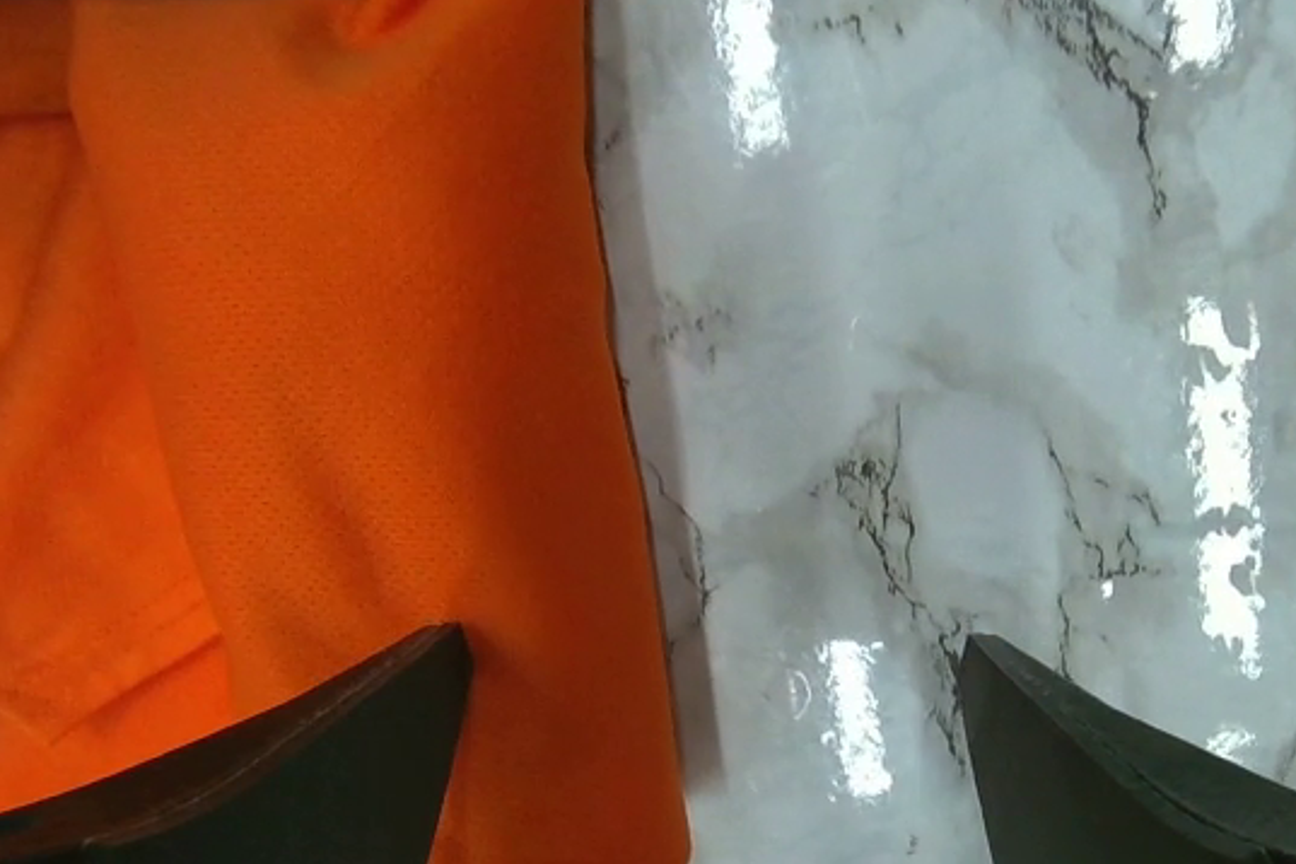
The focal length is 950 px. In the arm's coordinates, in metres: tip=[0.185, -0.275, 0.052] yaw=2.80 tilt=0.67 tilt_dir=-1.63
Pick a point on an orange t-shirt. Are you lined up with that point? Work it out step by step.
Orange t-shirt: pixel (295, 387)
Spot straight below the gripper: (760, 589)
Error right in the image ≈ -0.065 m
Error up in the image ≈ 0.042 m
Image right, in the arm's axes = (cos(yaw), sin(yaw)) = (cos(2.80), sin(2.80)) = (-0.942, 0.335)
Image up, in the arm's axes = (-sin(yaw), cos(yaw)) = (-0.335, -0.942)
Move = error right × image right + error up × image up = -0.065 × (-0.942, 0.335) + 0.042 × (-0.335, -0.942) = (0.047, -0.061) m
Goal = tip + move = (0.185, -0.275) + (0.047, -0.061) = (0.232, -0.336) m
Length of the move = √(0.047² + (-0.061)²) = 0.077 m
Lined up (within 0.02 m)? 0.077 ≥ 0.02, so no
